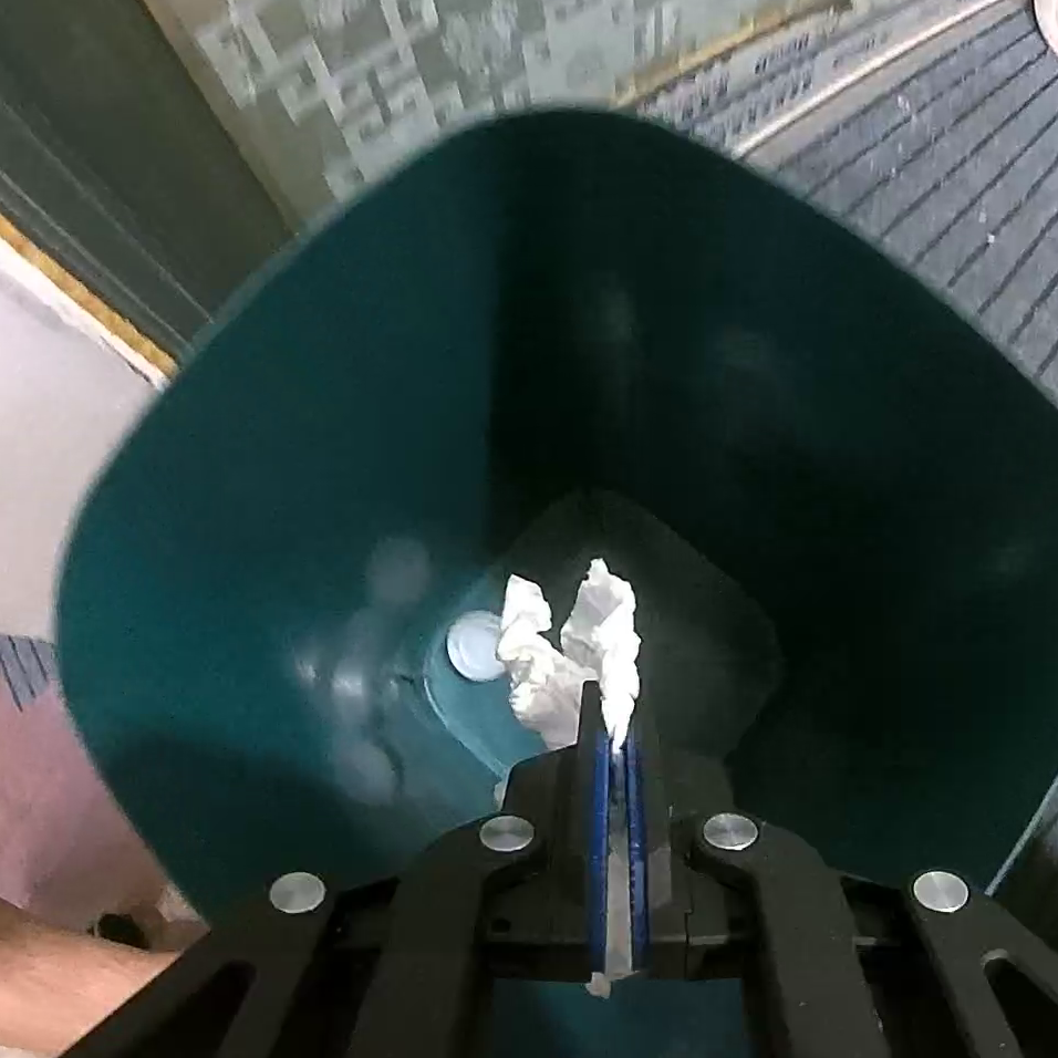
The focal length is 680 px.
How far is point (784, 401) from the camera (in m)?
0.23
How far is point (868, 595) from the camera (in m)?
0.27
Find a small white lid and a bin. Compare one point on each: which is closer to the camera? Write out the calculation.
Small white lid: pixel (474, 645), depth ≈ 39.1 cm
Bin: pixel (286, 463), depth ≈ 19.9 cm
Depths: 19.9 < 39.1
Closer: bin
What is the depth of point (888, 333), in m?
0.17
